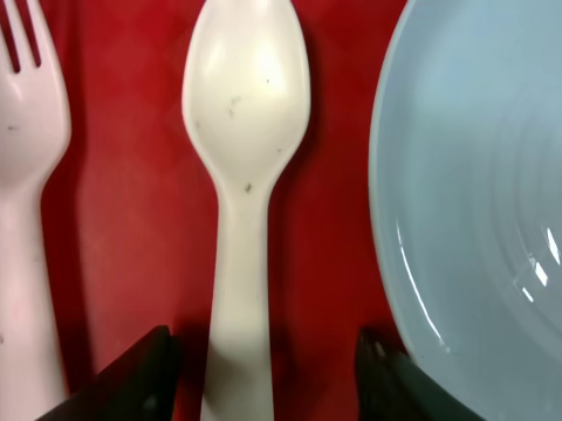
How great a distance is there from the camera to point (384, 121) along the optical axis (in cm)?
10.1

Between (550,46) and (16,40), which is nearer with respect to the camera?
(16,40)

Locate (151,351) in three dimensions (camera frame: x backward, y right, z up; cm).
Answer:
(-7.7, -2.7, -2.9)

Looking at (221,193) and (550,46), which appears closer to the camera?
(221,193)

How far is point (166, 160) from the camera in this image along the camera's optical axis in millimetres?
104

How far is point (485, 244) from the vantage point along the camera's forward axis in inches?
4.37

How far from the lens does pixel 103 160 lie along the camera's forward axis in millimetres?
101

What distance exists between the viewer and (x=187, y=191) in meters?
0.104

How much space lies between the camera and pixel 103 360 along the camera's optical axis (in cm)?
9.8

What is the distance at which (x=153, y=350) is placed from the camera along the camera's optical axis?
0.255 feet

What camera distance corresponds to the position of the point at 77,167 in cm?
10.1

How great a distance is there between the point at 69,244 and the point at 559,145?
14.4 cm

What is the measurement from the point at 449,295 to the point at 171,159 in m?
0.086

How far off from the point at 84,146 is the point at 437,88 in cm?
10.0

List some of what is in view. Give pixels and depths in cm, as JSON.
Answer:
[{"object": "plate", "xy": [525, 176], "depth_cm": 11.4}, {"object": "white spoon", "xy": [245, 176], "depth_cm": 9.7}, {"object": "fork", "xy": [11, 176], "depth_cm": 9.3}]

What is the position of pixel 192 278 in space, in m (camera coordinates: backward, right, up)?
(-0.102, -0.024, -0.019)
